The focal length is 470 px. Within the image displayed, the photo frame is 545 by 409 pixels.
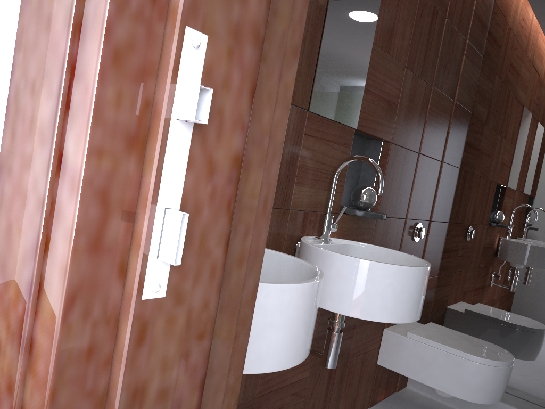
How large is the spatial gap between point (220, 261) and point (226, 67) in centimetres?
11

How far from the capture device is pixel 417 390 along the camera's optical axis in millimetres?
2634

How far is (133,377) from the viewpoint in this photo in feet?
0.80

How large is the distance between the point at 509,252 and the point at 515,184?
364 millimetres

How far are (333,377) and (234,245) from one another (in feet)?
5.93

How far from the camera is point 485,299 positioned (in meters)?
2.59

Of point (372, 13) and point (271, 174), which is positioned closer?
point (271, 174)

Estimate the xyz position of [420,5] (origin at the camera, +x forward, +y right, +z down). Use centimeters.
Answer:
(197, 62, -83)

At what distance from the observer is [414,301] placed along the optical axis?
1.37 m

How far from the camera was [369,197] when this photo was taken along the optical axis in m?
1.82

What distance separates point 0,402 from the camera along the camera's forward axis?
240 mm

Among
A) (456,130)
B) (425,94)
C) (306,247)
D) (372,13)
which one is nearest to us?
(306,247)

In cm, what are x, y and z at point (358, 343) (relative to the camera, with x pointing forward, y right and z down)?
(210, 39, 62)

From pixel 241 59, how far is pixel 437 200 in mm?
2425

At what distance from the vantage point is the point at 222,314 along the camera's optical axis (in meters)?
0.33

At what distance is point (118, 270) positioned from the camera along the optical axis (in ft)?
0.78

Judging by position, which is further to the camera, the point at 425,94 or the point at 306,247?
the point at 425,94

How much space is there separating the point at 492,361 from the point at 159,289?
213 centimetres

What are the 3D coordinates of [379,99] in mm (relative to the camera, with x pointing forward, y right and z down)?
(1844, 417, -411)

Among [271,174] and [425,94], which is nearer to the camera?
[271,174]

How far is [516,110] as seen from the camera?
8.36 feet

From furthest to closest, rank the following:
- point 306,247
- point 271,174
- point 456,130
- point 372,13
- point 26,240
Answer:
point 456,130, point 372,13, point 306,247, point 271,174, point 26,240

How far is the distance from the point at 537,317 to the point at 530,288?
147 millimetres
